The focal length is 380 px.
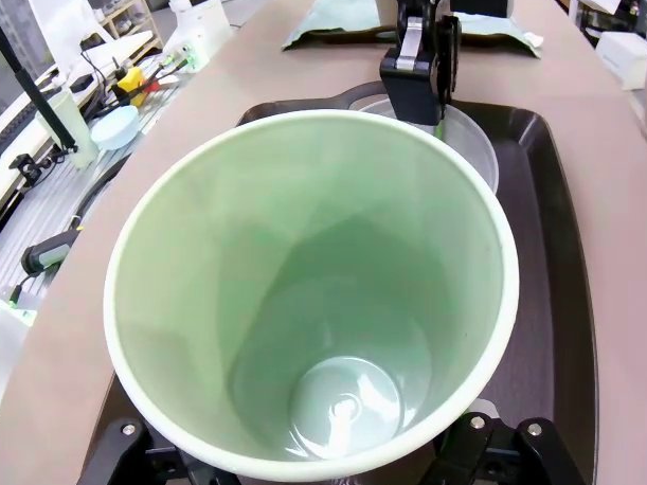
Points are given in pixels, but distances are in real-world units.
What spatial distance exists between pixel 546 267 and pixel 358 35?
394 mm

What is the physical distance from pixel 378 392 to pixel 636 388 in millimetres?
175

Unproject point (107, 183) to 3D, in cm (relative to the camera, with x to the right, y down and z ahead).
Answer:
(-40.5, -11.3, 64.0)

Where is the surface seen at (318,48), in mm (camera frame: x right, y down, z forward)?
(-8, -275, 498)

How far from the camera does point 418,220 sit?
0.388ft

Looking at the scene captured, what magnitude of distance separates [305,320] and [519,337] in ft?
0.45

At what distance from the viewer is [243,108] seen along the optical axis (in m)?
0.43

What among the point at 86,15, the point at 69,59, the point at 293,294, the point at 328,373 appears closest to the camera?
the point at 293,294

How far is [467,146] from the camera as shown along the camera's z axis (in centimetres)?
24.0

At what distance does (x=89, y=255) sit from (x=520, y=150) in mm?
414

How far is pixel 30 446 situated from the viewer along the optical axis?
0.21 m

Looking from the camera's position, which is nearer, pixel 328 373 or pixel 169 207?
pixel 169 207

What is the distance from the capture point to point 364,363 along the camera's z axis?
0.586ft

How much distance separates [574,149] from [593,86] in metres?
0.15

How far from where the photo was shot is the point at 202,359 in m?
0.12

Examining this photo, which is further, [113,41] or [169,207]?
[113,41]

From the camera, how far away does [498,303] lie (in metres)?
0.07

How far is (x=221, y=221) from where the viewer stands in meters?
0.12

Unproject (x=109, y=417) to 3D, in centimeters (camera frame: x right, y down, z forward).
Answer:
(-13.6, 10.9, 19.9)

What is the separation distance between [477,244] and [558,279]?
0.17 m

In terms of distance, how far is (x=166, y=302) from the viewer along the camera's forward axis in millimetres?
105

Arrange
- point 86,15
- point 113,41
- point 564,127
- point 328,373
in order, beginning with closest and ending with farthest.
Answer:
point 328,373 → point 564,127 → point 86,15 → point 113,41

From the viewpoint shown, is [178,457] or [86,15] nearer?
[178,457]
